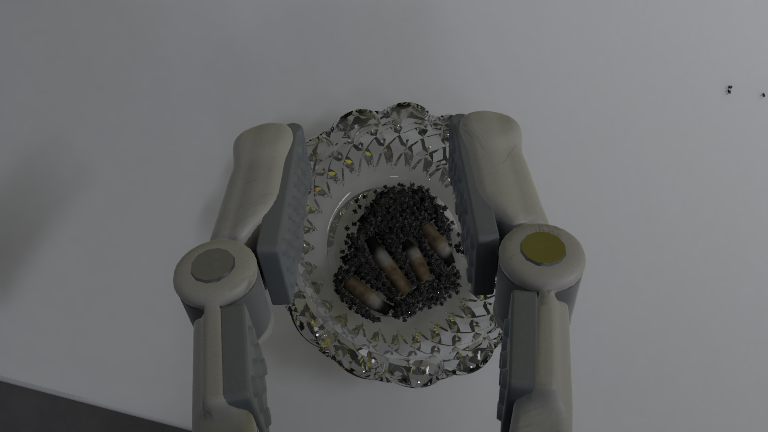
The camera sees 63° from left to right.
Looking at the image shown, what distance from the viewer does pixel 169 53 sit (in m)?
0.261

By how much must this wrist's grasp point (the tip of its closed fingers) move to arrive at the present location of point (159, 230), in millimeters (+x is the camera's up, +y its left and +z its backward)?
(-12, 87, -127)

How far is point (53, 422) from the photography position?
0.915 m

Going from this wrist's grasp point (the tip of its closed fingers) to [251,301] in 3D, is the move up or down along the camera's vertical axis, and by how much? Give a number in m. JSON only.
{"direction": "down", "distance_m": 0.020}

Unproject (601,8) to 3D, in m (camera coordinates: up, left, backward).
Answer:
(0.107, -0.112, -0.323)

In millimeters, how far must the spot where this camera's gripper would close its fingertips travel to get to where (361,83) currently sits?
169

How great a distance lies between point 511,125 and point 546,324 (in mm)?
44

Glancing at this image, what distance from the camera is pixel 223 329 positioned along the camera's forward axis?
0.290 feet

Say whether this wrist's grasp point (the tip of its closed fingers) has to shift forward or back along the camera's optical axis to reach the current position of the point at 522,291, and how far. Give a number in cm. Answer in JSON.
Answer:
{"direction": "back", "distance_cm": 3.0}

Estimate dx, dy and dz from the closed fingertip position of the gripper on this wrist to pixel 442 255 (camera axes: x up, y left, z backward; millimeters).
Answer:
(-23, -25, -141)

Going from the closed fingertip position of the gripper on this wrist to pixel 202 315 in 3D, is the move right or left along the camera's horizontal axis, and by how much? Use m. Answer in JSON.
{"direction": "left", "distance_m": 0.026}

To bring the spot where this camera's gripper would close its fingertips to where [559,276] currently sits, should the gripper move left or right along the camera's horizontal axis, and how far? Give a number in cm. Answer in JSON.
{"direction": "right", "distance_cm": 2.6}

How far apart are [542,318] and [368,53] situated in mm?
219

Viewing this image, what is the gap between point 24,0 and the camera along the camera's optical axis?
25.1cm

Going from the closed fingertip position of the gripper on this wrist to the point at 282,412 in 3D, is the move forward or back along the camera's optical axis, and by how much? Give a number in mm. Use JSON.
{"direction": "forward", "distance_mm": 125}

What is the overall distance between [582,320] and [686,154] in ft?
0.349

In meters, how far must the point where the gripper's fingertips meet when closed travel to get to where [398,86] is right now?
0.173

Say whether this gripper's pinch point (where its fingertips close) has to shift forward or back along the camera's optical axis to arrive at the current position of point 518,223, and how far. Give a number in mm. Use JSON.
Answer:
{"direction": "back", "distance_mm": 20}

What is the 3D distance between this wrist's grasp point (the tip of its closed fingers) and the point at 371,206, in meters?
0.137

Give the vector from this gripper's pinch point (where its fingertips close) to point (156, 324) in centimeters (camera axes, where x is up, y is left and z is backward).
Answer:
(-4.8, 8.6, -12.0)
